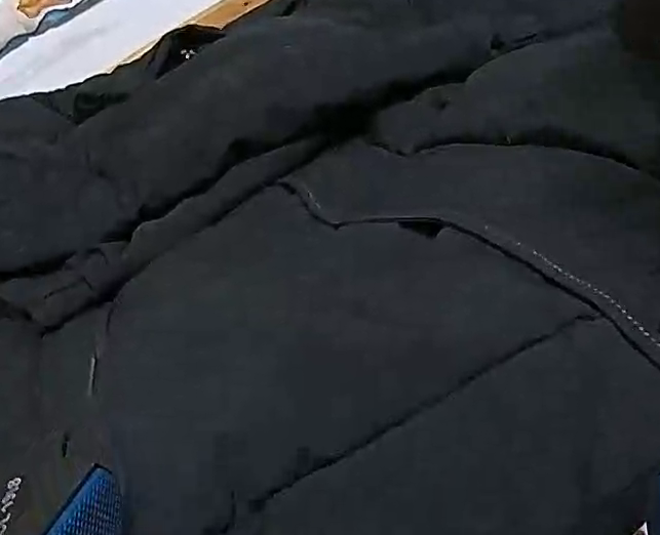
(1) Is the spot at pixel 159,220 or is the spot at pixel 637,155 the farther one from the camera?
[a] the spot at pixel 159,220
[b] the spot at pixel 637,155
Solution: [a]
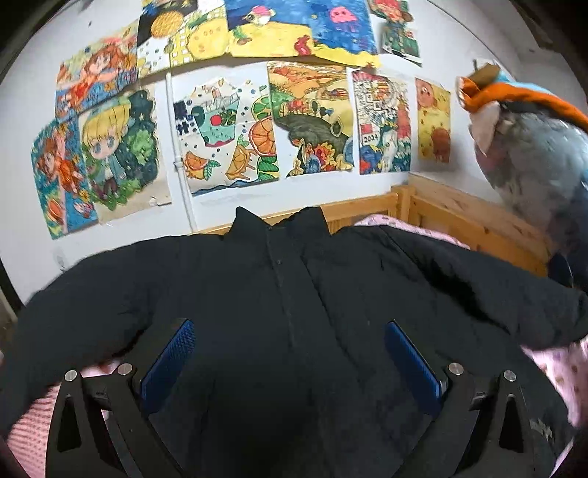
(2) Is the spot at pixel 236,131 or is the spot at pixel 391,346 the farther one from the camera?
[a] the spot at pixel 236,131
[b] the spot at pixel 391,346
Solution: [a]
